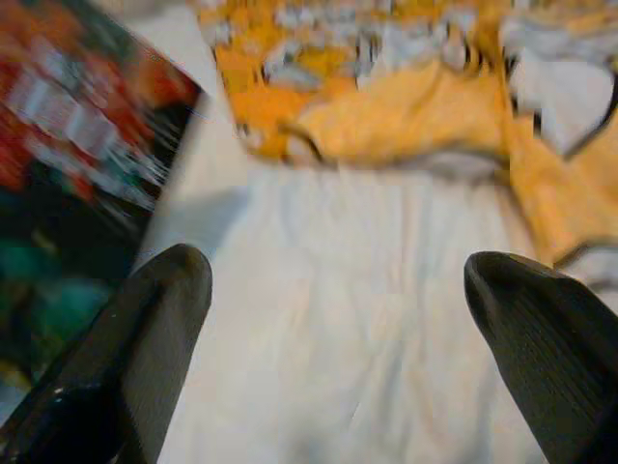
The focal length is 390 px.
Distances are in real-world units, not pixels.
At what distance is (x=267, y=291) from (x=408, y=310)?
86 mm

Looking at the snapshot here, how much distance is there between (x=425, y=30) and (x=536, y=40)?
0.791ft

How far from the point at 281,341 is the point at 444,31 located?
1.539 feet

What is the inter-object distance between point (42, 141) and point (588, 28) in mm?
390

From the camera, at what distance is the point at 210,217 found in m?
0.294

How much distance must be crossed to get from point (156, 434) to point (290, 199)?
0.785ft

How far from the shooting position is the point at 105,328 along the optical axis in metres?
0.065

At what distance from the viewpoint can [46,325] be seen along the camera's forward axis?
0.201m

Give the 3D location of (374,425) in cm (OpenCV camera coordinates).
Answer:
(3.3, 10.1, 20.0)

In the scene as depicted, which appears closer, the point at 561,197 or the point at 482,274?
the point at 482,274

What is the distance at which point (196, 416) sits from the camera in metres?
0.195

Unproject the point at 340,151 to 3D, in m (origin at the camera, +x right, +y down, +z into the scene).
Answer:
(0.027, -0.065, 0.332)

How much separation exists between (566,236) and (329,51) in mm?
366

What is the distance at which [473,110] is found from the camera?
0.303m

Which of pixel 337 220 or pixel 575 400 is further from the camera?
pixel 337 220

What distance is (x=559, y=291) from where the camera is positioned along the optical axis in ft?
0.236

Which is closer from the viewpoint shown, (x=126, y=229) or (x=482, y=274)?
(x=482, y=274)

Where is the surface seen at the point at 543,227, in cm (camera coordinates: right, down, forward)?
(14.8, -0.1, 24.6)

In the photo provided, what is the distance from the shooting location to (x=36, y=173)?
0.194m

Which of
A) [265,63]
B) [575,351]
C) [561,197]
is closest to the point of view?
[575,351]

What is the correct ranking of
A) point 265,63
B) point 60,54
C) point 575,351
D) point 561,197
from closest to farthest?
point 575,351 → point 60,54 → point 561,197 → point 265,63

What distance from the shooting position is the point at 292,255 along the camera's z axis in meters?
0.263

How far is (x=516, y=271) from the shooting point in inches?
3.28
